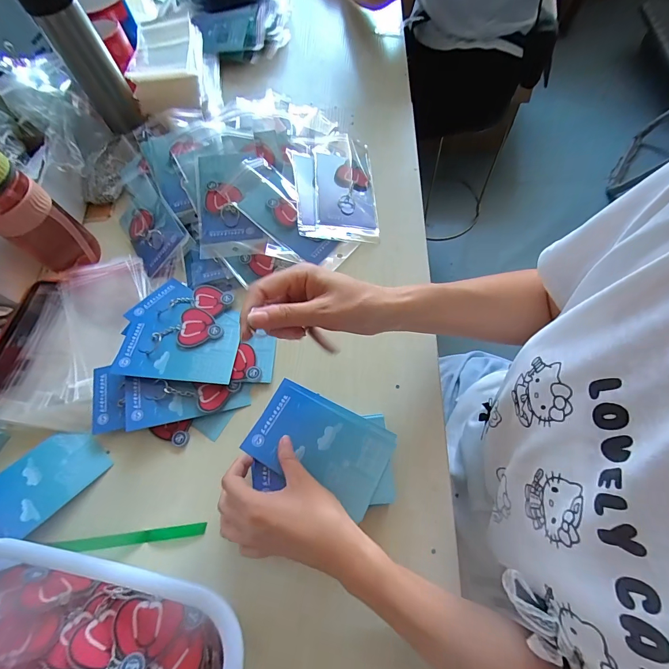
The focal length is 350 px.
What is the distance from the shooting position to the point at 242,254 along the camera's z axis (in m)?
0.466

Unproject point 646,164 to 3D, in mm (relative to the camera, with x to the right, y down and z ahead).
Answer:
(1343, -729, 1495)

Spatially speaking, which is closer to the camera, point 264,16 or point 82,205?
point 82,205

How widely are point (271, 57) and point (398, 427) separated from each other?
0.821 metres

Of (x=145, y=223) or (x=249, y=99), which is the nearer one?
(x=145, y=223)

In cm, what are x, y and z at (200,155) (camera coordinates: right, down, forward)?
(-19.7, -26.3, 51.0)

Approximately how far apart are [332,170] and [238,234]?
0.585 ft

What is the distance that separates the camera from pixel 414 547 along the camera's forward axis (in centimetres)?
33.1

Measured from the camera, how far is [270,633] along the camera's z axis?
0.309 meters

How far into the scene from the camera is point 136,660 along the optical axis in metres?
0.266

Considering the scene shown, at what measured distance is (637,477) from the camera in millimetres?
185

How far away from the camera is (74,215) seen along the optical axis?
0.550 meters

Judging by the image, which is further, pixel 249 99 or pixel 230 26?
pixel 230 26

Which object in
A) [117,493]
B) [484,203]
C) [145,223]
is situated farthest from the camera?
[484,203]

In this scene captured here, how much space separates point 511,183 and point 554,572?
155.5cm

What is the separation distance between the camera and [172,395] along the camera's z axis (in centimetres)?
39.8

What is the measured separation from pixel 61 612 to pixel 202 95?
2.349 feet

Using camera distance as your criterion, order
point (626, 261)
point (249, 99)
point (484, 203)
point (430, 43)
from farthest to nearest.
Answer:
1. point (484, 203)
2. point (430, 43)
3. point (249, 99)
4. point (626, 261)

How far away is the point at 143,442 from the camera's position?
1.295 ft

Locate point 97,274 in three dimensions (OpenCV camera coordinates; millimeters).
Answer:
(-334, -84, 490)

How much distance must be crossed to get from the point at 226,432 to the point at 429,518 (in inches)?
9.14

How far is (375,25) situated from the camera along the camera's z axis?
829 mm

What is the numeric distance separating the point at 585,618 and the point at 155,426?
0.399 m
